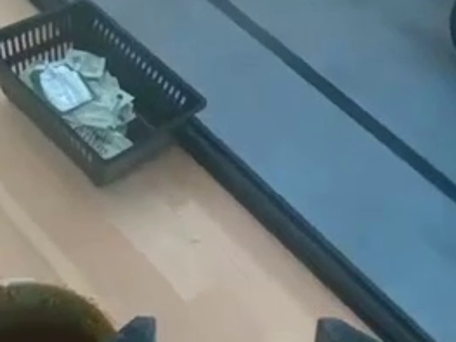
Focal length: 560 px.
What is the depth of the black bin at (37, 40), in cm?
47.9
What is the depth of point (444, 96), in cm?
204.5
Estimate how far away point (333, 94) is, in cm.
193.3
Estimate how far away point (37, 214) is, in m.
0.428
